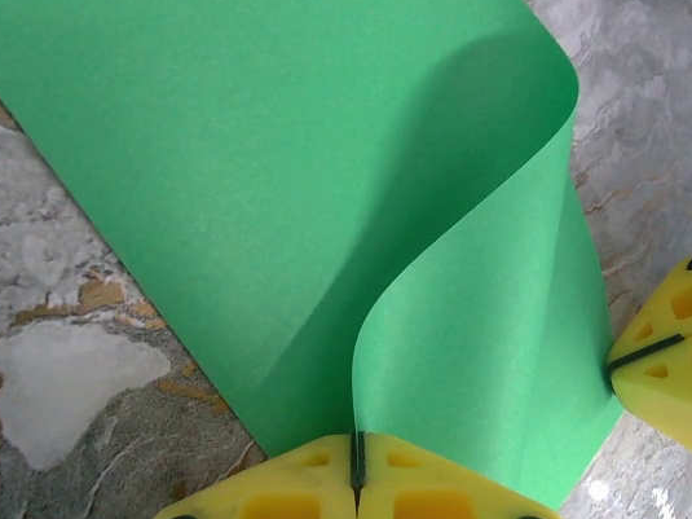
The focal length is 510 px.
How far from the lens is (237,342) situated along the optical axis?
0.081 meters

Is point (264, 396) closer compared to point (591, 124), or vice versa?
point (264, 396)

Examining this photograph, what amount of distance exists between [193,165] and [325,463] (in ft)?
0.162

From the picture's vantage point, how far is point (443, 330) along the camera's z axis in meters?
0.099

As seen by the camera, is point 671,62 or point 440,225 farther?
point 671,62

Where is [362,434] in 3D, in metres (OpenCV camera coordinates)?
(0.003, 0.031, 0.088)

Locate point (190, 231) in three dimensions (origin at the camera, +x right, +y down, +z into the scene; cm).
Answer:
(-2.3, -0.4, 7.5)

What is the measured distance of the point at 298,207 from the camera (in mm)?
85

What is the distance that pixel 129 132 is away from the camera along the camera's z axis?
2.75 inches

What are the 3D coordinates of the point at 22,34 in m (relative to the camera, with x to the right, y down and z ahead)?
(-0.040, -0.028, 0.063)

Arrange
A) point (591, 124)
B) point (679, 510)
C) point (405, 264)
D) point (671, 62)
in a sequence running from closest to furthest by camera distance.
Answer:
point (405, 264) < point (591, 124) < point (671, 62) < point (679, 510)

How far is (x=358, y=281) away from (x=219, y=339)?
27 millimetres

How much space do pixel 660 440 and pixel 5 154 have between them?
197mm

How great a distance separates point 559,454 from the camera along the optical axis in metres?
0.133

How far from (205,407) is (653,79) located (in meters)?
0.152

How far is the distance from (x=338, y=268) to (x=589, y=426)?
0.320ft

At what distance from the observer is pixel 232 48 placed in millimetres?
77

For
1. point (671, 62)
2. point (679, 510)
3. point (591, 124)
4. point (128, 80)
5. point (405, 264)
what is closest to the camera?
point (128, 80)

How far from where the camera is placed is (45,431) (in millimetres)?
67

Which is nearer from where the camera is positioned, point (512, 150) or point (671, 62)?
point (512, 150)

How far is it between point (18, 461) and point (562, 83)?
127 millimetres

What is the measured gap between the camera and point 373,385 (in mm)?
94

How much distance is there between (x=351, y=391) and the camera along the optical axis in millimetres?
92
